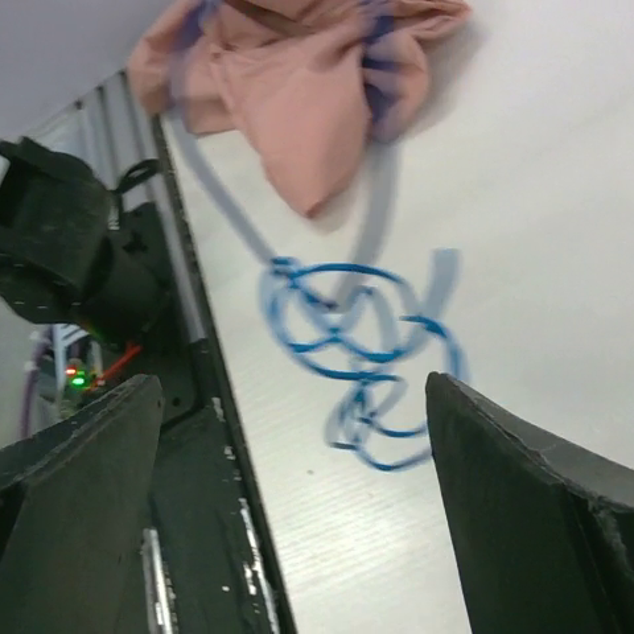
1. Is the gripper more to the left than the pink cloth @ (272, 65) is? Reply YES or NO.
NO
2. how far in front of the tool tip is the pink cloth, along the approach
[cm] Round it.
33
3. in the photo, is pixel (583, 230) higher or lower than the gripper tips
higher
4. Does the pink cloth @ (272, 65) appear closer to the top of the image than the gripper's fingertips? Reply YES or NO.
YES
